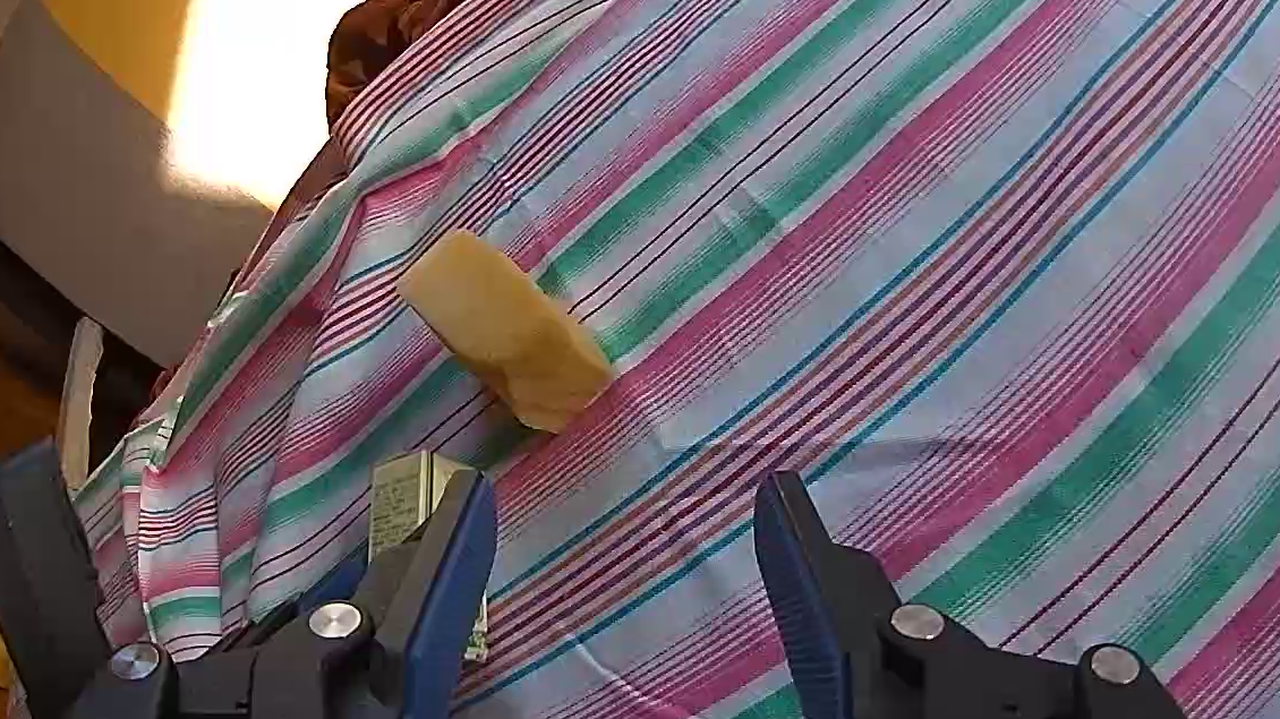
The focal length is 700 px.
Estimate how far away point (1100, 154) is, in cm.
17.2
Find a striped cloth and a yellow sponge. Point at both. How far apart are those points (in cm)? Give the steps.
Striped cloth: pixel (1032, 142), depth ~ 19.0 cm
Yellow sponge: pixel (491, 315), depth ~ 21.0 cm
Gap in the image plane ~ 17.9 cm
Depth gap = 21.0 - 19.0 = 2.0 cm
Total distance = sqrt(gap in the image plane**2 + depth gap**2) = sqrt(17.9**2 + 2.0**2) = 18.0 cm
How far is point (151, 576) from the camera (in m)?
0.334
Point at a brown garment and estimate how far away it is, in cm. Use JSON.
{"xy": [370, 34], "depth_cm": 53.4}
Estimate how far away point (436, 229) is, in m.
0.335
